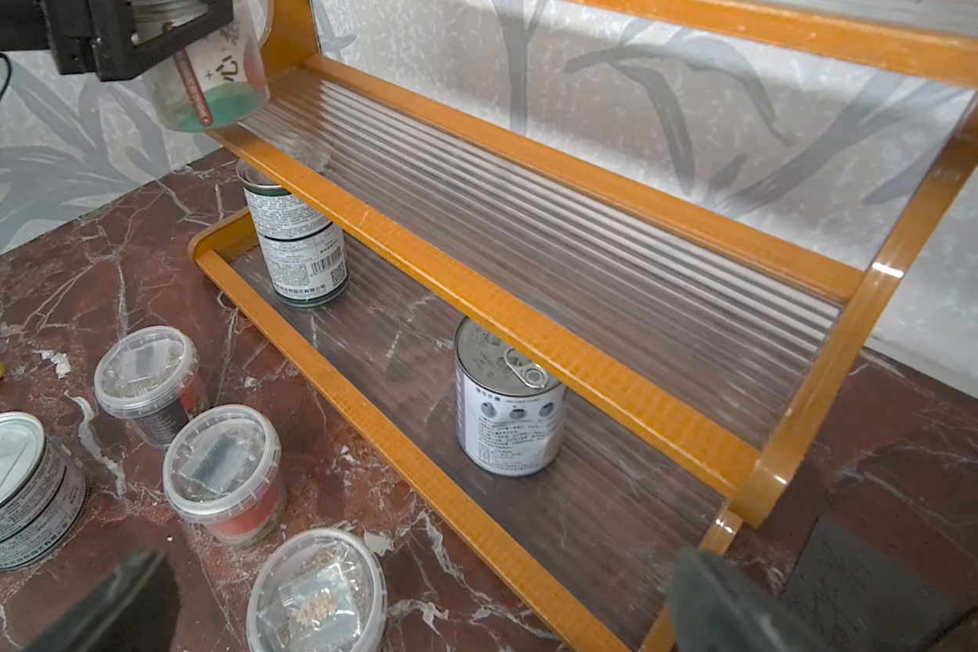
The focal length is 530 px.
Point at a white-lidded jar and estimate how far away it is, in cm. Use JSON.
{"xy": [315, 613], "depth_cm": 26.6}
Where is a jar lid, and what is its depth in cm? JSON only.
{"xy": [144, 370], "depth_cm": 38.8}
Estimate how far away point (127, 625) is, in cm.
8.2
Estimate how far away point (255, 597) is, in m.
0.27
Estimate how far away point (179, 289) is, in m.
0.54
